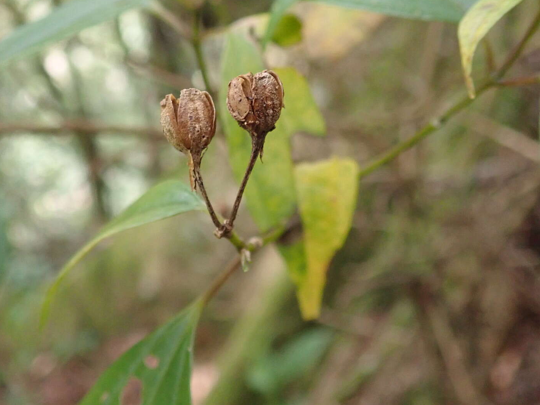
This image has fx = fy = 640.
How much does the dried seed capsule at pixel <189, 125> measure along its longest side? Report lengths in cm. Format: JSON -> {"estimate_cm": 1.2}
will need to grip the dried seed capsule at pixel <189, 125>, how wide is it
Report lengths in cm. Format: JSON -> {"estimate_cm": 0.6}
distance camera the dried seed capsule at pixel <189, 125>
Report lengths in cm. Format: JSON -> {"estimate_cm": 7.7}
Identify the one closer to the camera: the brown seed pod at pixel <256, 101> or the twig at pixel <517, 49>. Format: JSON -> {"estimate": "brown seed pod"}
